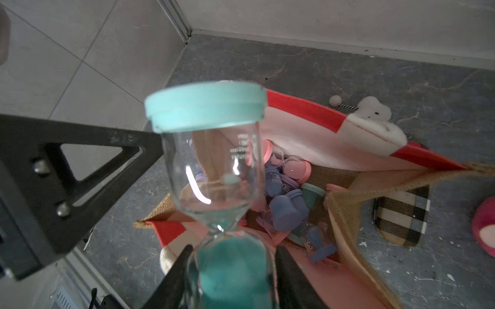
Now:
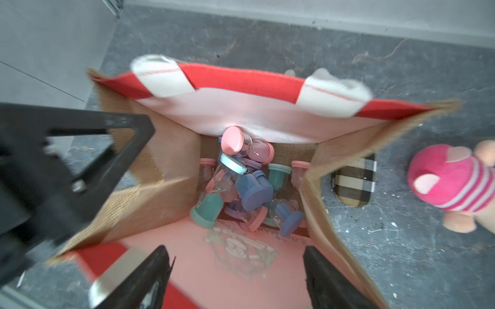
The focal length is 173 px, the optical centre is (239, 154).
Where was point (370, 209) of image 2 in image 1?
[420, 252]
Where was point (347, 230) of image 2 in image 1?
[388, 270]
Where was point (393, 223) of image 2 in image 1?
[449, 276]
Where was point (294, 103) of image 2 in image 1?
[335, 132]
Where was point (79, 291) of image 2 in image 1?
[125, 266]
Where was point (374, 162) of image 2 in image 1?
[427, 201]
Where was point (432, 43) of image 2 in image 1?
out of view
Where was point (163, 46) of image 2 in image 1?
[219, 68]
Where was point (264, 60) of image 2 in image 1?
[310, 84]
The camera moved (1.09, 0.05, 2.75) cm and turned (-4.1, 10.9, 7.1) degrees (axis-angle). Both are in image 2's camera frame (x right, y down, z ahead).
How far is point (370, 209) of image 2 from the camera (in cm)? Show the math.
Same point in image 1: (420, 252)
Lens distortion: small, but non-square pixels can throw off triangulation
Depth ~ 31.1 cm
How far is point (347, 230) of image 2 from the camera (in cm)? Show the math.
Same point in image 1: (388, 270)
Lens distortion: small, but non-square pixels can throw off triangulation
Depth ~ 31.1 cm
